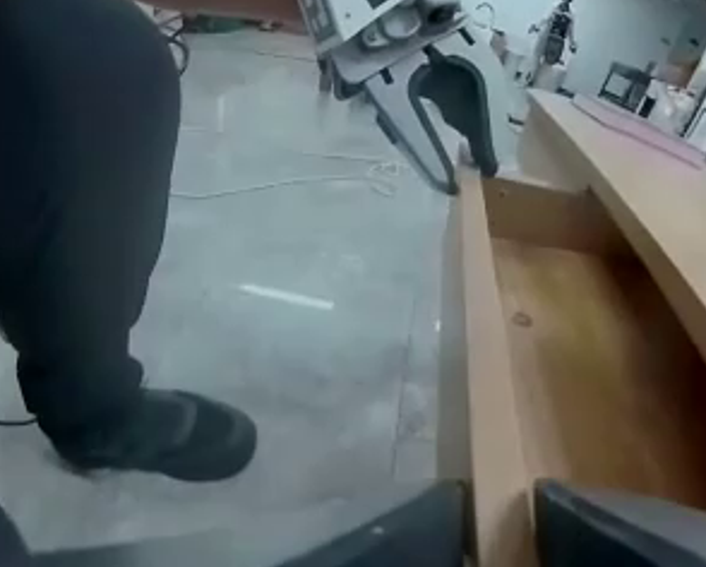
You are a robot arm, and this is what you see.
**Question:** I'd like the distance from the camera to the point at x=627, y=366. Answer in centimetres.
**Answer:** 19.0 centimetres

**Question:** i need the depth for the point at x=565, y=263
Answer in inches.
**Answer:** 11.5 inches

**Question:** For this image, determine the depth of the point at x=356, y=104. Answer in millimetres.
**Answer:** 1956 millimetres

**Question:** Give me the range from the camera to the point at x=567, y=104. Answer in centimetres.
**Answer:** 55.8 centimetres

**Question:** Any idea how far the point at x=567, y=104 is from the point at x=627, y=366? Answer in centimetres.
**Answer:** 58.6 centimetres

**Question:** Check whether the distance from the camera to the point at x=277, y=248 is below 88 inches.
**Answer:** Yes

